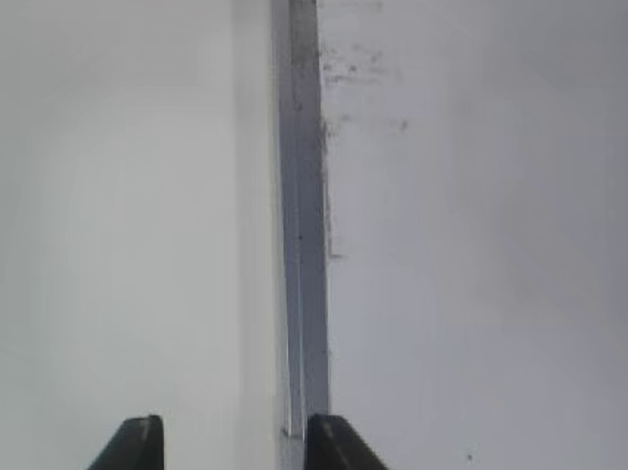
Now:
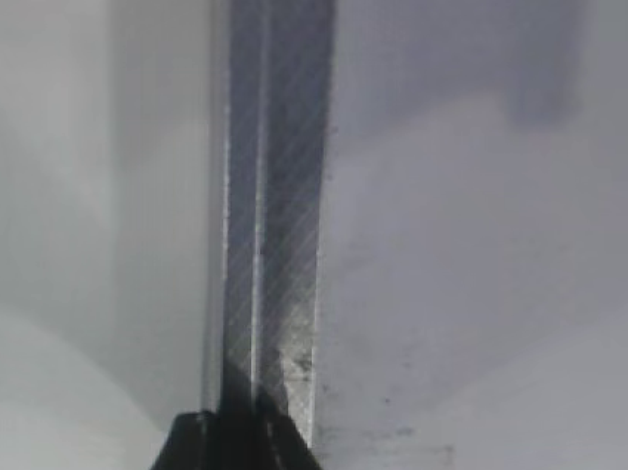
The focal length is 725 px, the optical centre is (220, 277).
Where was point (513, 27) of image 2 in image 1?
out of view
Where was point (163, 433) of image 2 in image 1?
[258, 30]
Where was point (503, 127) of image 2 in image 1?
out of view
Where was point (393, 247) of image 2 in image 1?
out of view
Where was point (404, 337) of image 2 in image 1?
out of view
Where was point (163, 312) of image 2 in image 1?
out of view
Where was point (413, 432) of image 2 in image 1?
[373, 25]
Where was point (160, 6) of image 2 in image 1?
out of view
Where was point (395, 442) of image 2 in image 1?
[365, 30]
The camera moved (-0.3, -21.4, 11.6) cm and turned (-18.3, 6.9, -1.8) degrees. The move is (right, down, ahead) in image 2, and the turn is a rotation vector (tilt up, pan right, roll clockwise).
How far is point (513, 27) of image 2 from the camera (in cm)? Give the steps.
In image 1: out of view, so can't triangulate
Depth by eye ~ 11.6 cm
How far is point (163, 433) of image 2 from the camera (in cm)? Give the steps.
In image 1: (258, 30)
Lens distortion: small
With the camera's turn undone = (258, 30) rotated by (18.3, -6.9, 1.8) degrees = (182, -272)
Disparity in y = -272 - 433 = -705 px
Pixels from centre = -272 - 277 = -549 px
Depth = (focal length * move down - pixels from centre * move ahead) / disparity = (725 * (-21.4) - (-549) * 11.6) / (-705) = (-15515 - (-6368.4)) / (-705) = -9146.6 / (-705) = 13.0 cm
